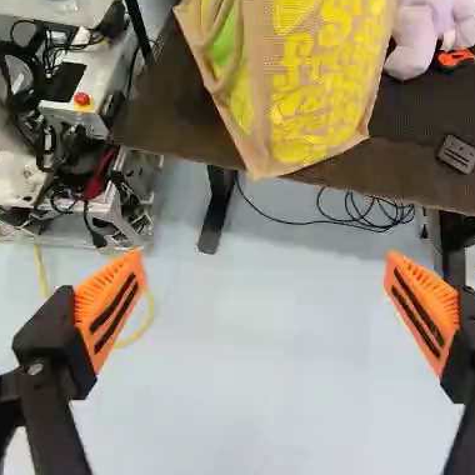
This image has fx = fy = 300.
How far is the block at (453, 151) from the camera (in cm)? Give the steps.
Actual span ≈ 6.0 cm
Edge pixels: (442, 145), (474, 163)
Span in the image = √((474 - 442)² + (163 - 145)²) = 37 px
Distance from the camera = focal length · actual span / span in the image = 300 · 6.0 / 37 = 48.6 cm
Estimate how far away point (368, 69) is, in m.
0.365
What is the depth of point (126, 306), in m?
0.156
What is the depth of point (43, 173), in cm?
64.9
